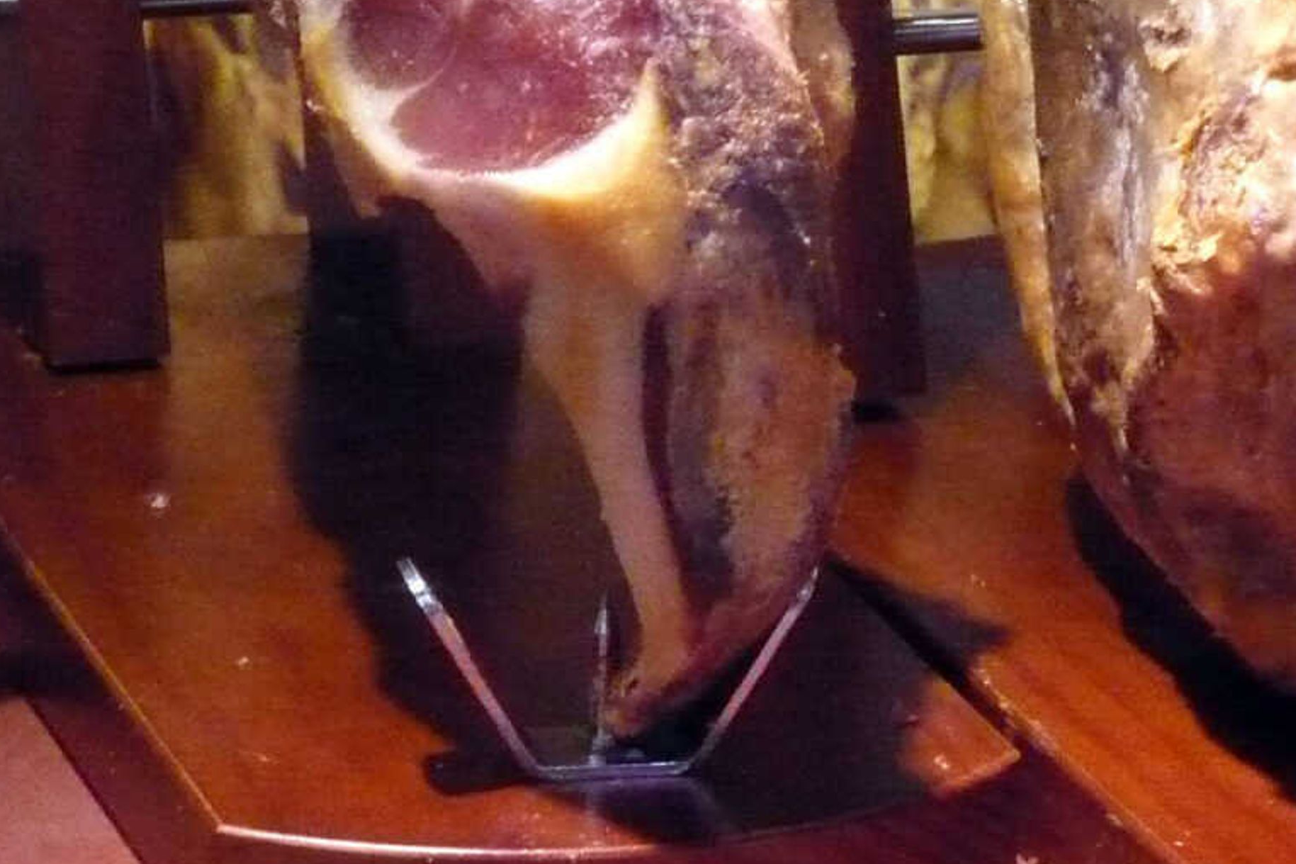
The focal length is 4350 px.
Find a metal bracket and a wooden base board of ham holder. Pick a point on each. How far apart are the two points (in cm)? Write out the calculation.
Metal bracket: pixel (601, 745), depth ≈ 117.8 cm
Wooden base board of ham holder: pixel (346, 690), depth ≈ 122.7 cm
Gap across the image ≈ 7.1 cm
Depth gap = 122.7 - 117.8 = 4.9 cm
Distance = √(gap across the image² + depth gap²) = √(7.1² + 4.9²) = 8.6 cm
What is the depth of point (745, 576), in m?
1.120
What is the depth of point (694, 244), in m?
1.068
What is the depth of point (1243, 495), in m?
1.178
